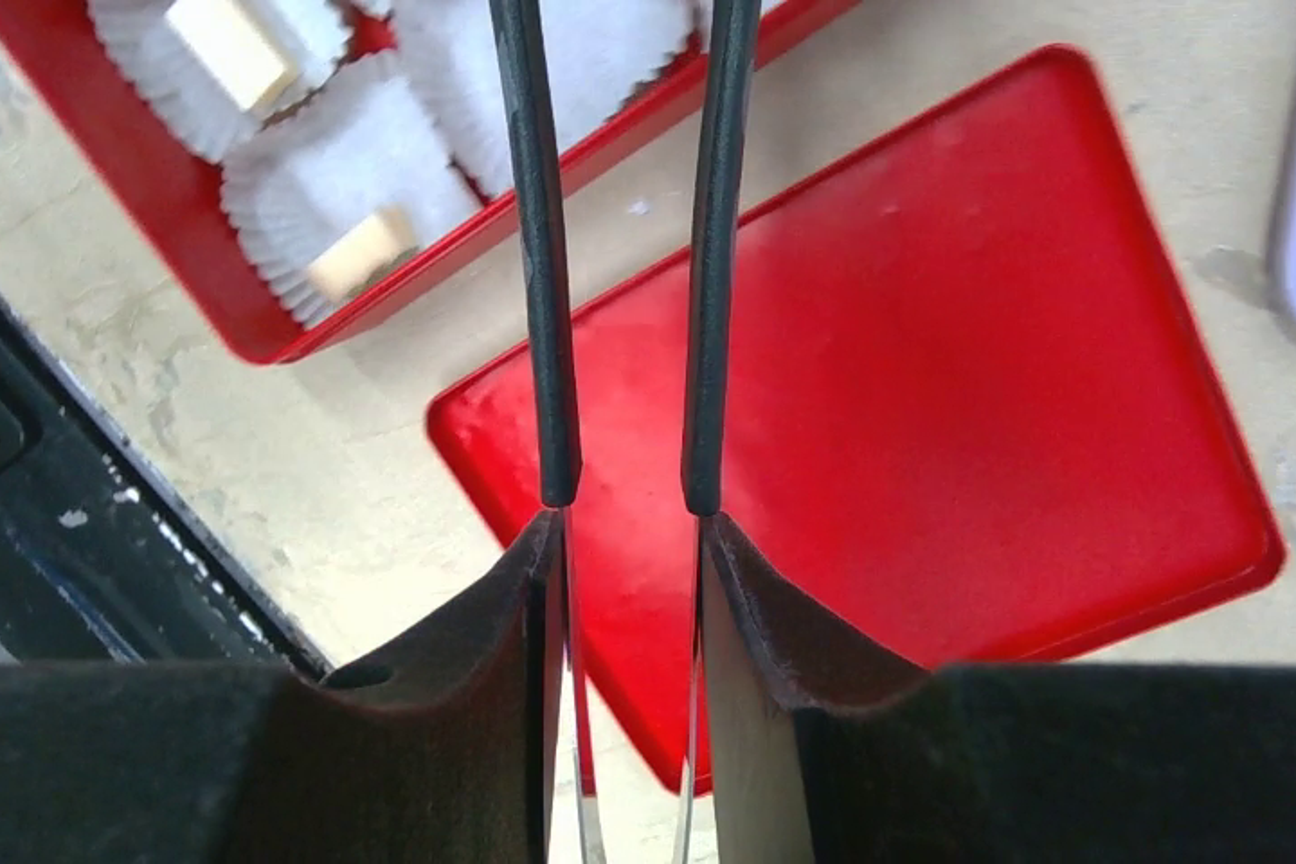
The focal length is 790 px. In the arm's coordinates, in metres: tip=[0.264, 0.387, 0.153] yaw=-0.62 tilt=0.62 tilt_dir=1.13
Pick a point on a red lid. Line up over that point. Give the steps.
Red lid: pixel (990, 485)
Going straight down, the gripper lands at: (686, 380)
Offset right in the picture ≈ 0.110 m
Offset up in the picture ≈ -0.036 m
Picture right, in the arm's axes = (cos(yaw), sin(yaw)) = (cos(-0.62), sin(-0.62)) = (0.814, -0.581)
Picture up, in the arm's axes = (-sin(yaw), cos(yaw)) = (0.581, 0.814)
Move = offset right × picture right + offset up × picture up = 0.110 × (0.814, -0.581) + (-0.036) × (0.581, 0.814) = (0.069, -0.093) m
New position = tip + move = (0.264, 0.387) + (0.069, -0.093) = (0.333, 0.294) m
Length of the move = √(0.069² + (-0.093)²) = 0.116 m
Lined up before the move (within 0.02 m)? 0.116 ≥ 0.02, so no
